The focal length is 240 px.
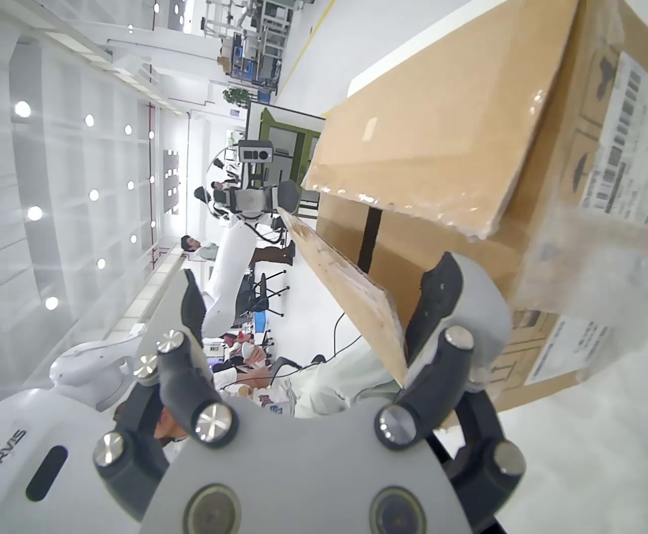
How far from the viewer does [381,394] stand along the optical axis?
0.823 meters

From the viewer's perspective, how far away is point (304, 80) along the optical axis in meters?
3.437

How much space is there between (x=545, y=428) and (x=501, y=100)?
0.295 metres

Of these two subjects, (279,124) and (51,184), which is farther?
(51,184)

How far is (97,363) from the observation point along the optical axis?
452mm

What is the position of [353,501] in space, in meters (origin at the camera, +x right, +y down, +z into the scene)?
(0.008, 0.048, 0.044)

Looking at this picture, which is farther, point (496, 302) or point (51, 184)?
point (51, 184)

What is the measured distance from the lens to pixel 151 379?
0.248 ft

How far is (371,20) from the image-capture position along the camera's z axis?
5.929 feet

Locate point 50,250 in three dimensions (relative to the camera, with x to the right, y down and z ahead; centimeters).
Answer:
(-456.9, -13.4, 391.9)

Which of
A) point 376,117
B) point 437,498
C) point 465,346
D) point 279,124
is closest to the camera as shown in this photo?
point 437,498

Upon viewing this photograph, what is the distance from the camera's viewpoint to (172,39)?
190.75 inches

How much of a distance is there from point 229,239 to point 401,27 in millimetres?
1897

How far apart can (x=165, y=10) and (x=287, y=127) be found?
657.4cm

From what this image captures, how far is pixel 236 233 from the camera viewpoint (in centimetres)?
53.9

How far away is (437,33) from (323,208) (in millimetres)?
333

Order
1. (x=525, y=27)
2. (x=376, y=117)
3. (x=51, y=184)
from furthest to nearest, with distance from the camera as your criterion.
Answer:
1. (x=51, y=184)
2. (x=376, y=117)
3. (x=525, y=27)

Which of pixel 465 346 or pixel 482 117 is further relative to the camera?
pixel 482 117

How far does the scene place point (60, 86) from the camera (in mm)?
3727

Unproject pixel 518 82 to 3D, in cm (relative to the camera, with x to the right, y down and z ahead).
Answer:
(8.8, -7.5, 9.2)

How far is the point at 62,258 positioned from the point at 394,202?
6.100 m

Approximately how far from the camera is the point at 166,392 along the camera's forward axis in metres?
0.066
